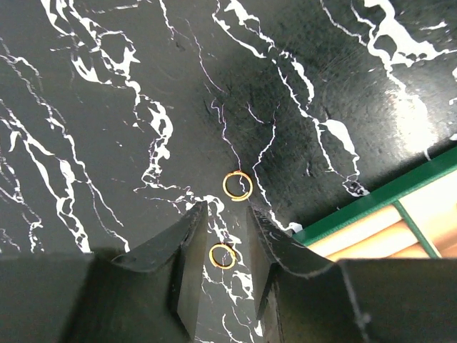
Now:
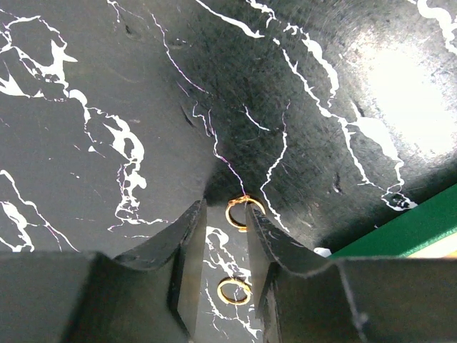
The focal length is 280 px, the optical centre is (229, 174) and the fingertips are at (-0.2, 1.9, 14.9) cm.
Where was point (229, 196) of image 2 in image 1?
[229, 171]
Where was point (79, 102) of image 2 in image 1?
[134, 90]
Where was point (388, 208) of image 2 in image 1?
[347, 193]
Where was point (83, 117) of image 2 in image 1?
[135, 101]
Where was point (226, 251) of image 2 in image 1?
[221, 219]
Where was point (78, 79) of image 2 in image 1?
[138, 74]
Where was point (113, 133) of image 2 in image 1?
[153, 114]
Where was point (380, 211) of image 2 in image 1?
[341, 195]
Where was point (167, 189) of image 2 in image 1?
[184, 161]
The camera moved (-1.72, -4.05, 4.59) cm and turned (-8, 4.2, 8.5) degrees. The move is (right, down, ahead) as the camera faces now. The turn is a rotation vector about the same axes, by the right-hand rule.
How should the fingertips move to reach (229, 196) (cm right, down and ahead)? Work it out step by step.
In image 1: (229, 171)
Lens distortion: small
With the camera's turn undone = (229, 171) rotated by (8, -4.2, -8.5) degrees = (205, 133)
Disparity in y = 133 - 196 = -63 px
Pixels from centre = 133 - 174 = -41 px
Depth = (focal length × move down - pixels from centre × move ahead) / disparity = (280 × (-4.05) - (-41) × 4.59) / (-63) = (-1134 - (-188.19)) / (-63) = -945.81 / (-63) = 15.0 cm
Right of the camera = (x - centre x) × depth / focal length = (229 - 229) × 15.0 / 280 = 0.0 cm
Down from the camera = (y - centre y) × depth / focal length = (196 - 174) × 15.0 / 280 = 1.2 cm
From the fingertips = (right, down, depth) - fingertips = (0.0, 1.2, 15.0) - (-0.2, 1.9, 14.9) = (0.2, -0.7, 0.1) cm
Between the fingers? maybe
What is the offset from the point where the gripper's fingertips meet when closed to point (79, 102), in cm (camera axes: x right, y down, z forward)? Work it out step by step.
In image 1: (134, 90)
Lens distortion: small
With the camera's turn undone = (134, 90) rotated by (8, -4.2, -8.5) degrees = (89, 60)
Disparity in y = 60 - 102 = -42 px
Pixels from centre = 60 - 174 = -114 px
Depth = (focal length × move down - pixels from centre × move ahead) / disparity = (280 × (-4.05) - (-114) × 4.59) / (-42) = (-1134 - (-523.26)) / (-42) = -610.74 / (-42) = 14.5 cm
Right of the camera ≈ -7.9 cm
Down from the camera ≈ -3.8 cm
From the fingertips = (right, down, depth) - fingertips = (-7.9, -3.8, 14.5) - (-0.2, 1.9, 14.9) = (-7.7, -5.7, -0.4) cm
Between the fingers? no
